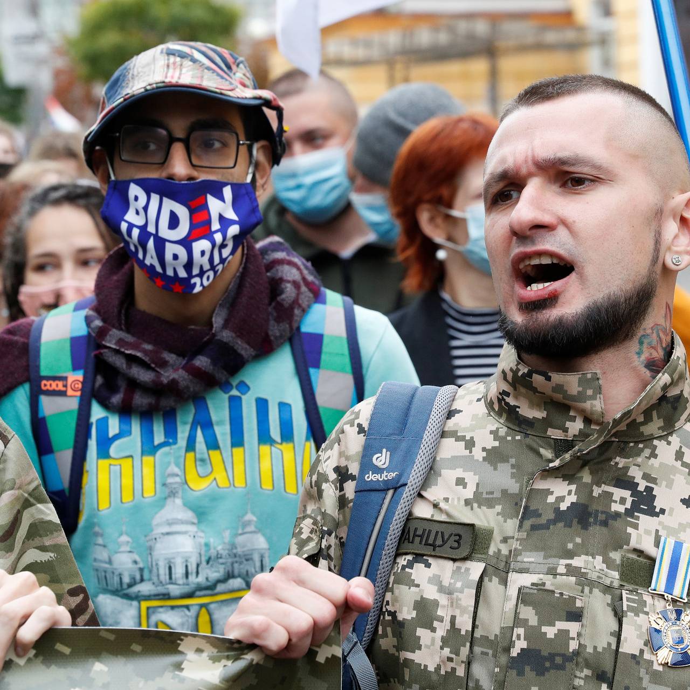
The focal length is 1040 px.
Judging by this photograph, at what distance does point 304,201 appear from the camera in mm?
5602

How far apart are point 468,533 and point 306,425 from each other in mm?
958

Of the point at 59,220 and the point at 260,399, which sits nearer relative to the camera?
the point at 260,399

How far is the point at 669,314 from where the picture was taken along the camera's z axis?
236cm

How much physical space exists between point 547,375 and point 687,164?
645 mm

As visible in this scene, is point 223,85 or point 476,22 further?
point 476,22

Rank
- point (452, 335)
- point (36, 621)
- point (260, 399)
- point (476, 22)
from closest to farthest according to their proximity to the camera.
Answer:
point (36, 621), point (260, 399), point (452, 335), point (476, 22)

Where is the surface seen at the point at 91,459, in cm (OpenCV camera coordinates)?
(-73, 33, 298)

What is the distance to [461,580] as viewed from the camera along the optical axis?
7.10ft

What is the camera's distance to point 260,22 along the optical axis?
139ft

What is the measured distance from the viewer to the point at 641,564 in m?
2.06

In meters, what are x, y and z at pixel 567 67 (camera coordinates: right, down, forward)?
(6.63, -8.28, 30.89)

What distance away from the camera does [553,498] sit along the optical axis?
2.19 m

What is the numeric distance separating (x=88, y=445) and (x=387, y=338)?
0.95 m

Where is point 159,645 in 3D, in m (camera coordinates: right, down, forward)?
(-0.37, 0.60, 2.07)

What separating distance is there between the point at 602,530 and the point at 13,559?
1.25 metres

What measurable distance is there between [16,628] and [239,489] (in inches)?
43.5

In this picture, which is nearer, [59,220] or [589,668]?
[589,668]

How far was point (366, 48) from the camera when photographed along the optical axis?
3194cm

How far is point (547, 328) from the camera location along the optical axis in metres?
2.22

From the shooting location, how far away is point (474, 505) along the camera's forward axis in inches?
88.4

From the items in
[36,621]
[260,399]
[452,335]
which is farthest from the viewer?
[452,335]

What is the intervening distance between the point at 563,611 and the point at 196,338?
151 cm
